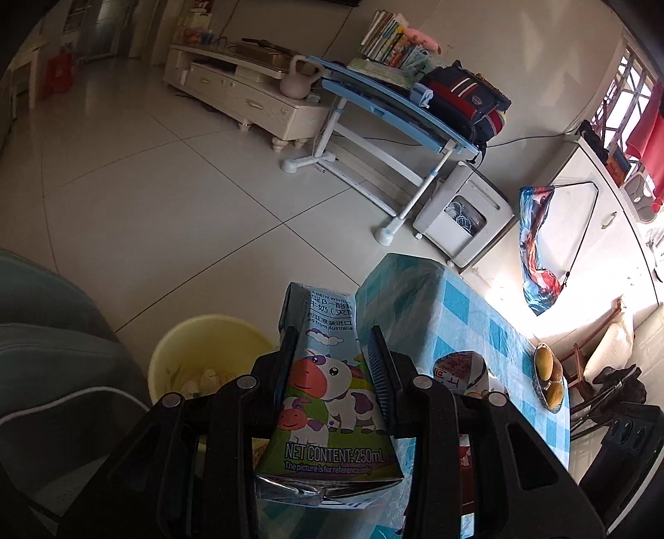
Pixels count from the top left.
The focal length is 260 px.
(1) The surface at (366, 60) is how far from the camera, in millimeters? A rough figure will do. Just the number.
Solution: 879
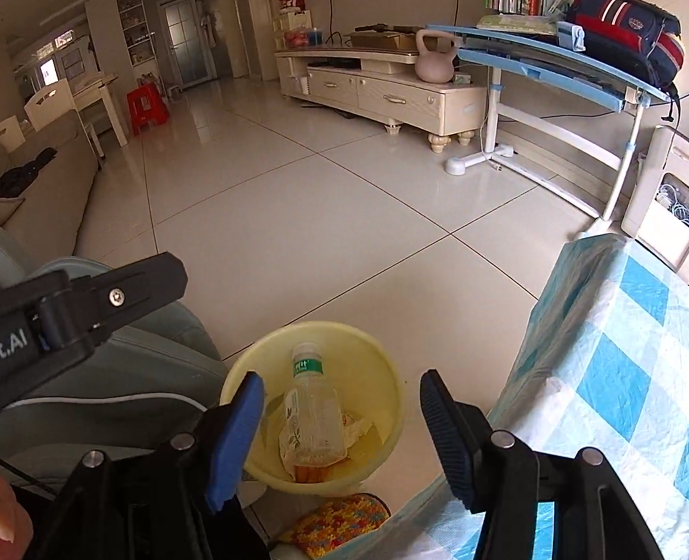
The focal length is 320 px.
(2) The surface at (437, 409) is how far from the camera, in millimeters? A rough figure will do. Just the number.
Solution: 96
